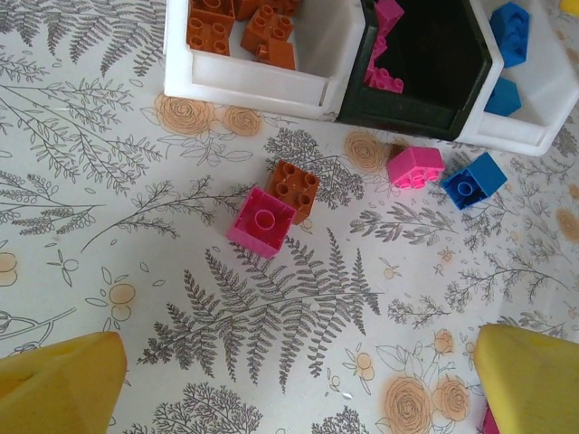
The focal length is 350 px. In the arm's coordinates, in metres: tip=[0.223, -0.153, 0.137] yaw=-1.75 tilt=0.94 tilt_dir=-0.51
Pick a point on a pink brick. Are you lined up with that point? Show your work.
Pink brick: pixel (262, 225)
Going straight down, the gripper lands at: (209, 360)
Offset right in the picture ≈ 0.022 m
Offset up in the picture ≈ 0.076 m
Picture right, in the arm's axes = (cos(yaw), sin(yaw)) = (cos(-1.75), sin(-1.75)) = (-0.178, -0.984)
Picture up, in the arm's axes = (-sin(yaw), cos(yaw)) = (0.984, -0.178)
Move = offset right × picture right + offset up × picture up = 0.022 × (-0.178, -0.984) + 0.076 × (0.984, -0.178) = (0.071, -0.035) m
New position = tip + move = (0.223, -0.153) + (0.071, -0.035) = (0.294, -0.188) m
Length of the move = √(0.071² + (-0.035)²) = 0.079 m
Lined up (within 0.02 m)? 0.079 ≥ 0.02, so no
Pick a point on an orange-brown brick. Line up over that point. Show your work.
Orange-brown brick: pixel (276, 53)
Going straight down, the gripper lands at: (209, 360)
Offset right in the picture ≈ 0.022 m
Offset up in the picture ≈ 0.202 m
Picture right, in the arm's axes = (cos(yaw), sin(yaw)) = (cos(-1.75), sin(-1.75)) = (-0.178, -0.984)
Picture up, in the arm's axes = (-sin(yaw), cos(yaw)) = (0.984, -0.178)
Move = offset right × picture right + offset up × picture up = 0.022 × (-0.178, -0.984) + 0.202 × (0.984, -0.178) = (0.195, -0.058) m
New position = tip + move = (0.223, -0.153) + (0.195, -0.058) = (0.418, -0.211) m
Length of the move = √(0.195² + (-0.058)²) = 0.203 m
Lined up already (within 0.02 m)? 0.203 ≥ 0.02, so no
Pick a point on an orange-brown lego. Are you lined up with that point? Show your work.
Orange-brown lego: pixel (290, 184)
Going straight down, the gripper lands at: (209, 360)
Offset right in the picture ≈ 0.040 m
Offset up in the picture ≈ 0.109 m
Picture right, in the arm's axes = (cos(yaw), sin(yaw)) = (cos(-1.75), sin(-1.75)) = (-0.178, -0.984)
Picture up, in the arm's axes = (-sin(yaw), cos(yaw)) = (0.984, -0.178)
Move = offset right × picture right + offset up × picture up = 0.040 × (-0.178, -0.984) + 0.109 × (0.984, -0.178) = (0.100, -0.059) m
New position = tip + move = (0.223, -0.153) + (0.100, -0.059) = (0.323, -0.212) m
Length of the move = √(0.100² + (-0.059)²) = 0.116 m
Lined up (within 0.02 m)? 0.116 ≥ 0.02, so no
